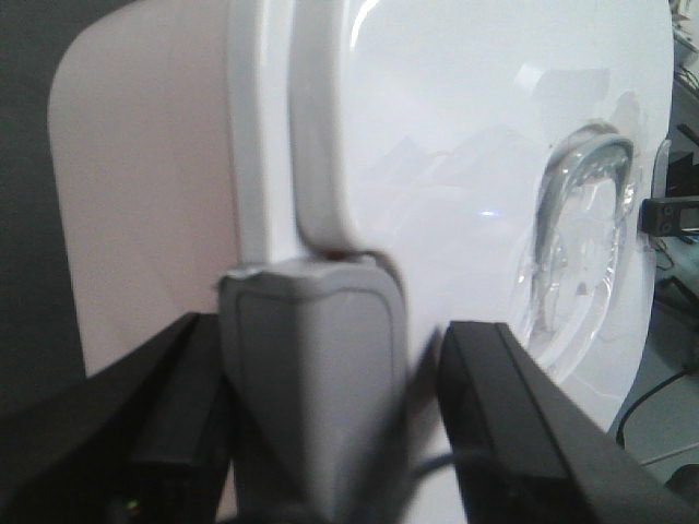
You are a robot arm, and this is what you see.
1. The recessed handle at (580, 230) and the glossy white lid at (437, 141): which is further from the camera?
the recessed handle
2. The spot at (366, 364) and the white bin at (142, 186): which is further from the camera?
the white bin at (142, 186)
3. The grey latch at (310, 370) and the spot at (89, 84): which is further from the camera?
the spot at (89, 84)
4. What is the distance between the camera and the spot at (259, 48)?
8.8 cm
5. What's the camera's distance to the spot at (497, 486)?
7.4 cm
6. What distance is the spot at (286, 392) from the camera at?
8.7 cm
